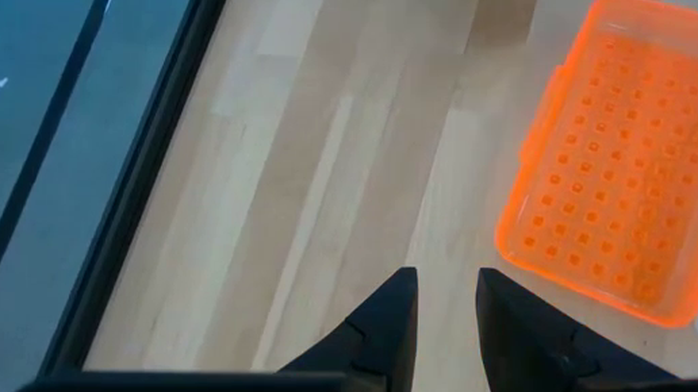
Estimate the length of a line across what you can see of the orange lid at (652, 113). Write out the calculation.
Physical size ~ 22.0 cm
Edges: (594, 298), (686, 8)
Size in the image = sqrt((686 - 594)**2 + (298 - 8)**2) = 304 px
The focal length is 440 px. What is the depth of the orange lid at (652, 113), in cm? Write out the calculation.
Depth = focal length * physical size / size in the image = 440 * 22.0 / 304 = 31.8 cm
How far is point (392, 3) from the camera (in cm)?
38.8
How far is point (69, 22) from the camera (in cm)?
167.6
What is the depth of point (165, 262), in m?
0.37
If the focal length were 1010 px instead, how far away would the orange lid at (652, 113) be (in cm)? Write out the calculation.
Depth = focal length * physical size / size in the image = 1010 * 22.0 / 304 = 73.1 cm
